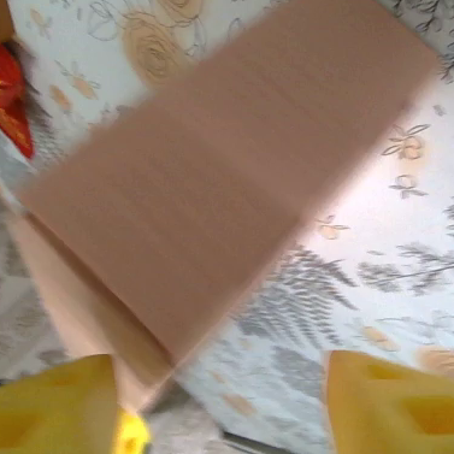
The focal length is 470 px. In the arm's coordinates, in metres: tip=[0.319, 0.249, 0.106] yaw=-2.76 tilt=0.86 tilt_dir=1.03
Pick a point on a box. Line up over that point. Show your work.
Box: at (225, 160)
Going straight down, the gripper lands at: (434, 128)
Offset right in the image ≈ -0.024 m
Offset up in the image ≈ 0.024 m (measured in the arm's xy plane; from this camera angle, the point appears below the landing spot)
Image right, in the arm's axes = (cos(yaw), sin(yaw)) = (cos(-2.76), sin(-2.76)) = (-0.928, -0.372)
Image up, in the arm's axes = (-sin(yaw), cos(yaw)) = (0.372, -0.928)
Move = offset right × image right + offset up × image up = -0.024 × (-0.928, -0.372) + 0.024 × (0.372, -0.928) = (0.031, -0.013) m
Goal = tip + move = (0.319, 0.249) + (0.031, -0.013) = (0.350, 0.236) m
Length of the move = √(0.031² + (-0.013)²) = 0.034 m
Lined up to begin with (within 0.02 m)? 0.034 ≥ 0.02, so no
